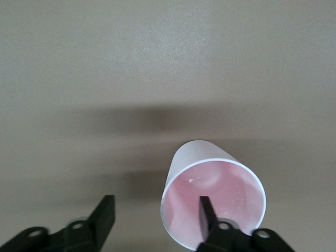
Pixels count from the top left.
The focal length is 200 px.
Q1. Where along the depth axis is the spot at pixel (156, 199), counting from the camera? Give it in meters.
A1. approximately 0.228 meters

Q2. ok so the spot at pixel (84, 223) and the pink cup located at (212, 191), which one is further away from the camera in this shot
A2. the pink cup located at (212, 191)

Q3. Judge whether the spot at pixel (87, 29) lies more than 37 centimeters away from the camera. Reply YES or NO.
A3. NO

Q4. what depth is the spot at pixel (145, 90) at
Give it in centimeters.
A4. approximately 20.0 centimeters

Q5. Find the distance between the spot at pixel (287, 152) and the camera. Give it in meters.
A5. approximately 0.221 meters

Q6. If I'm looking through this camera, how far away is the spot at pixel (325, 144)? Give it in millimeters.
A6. approximately 220 millimeters

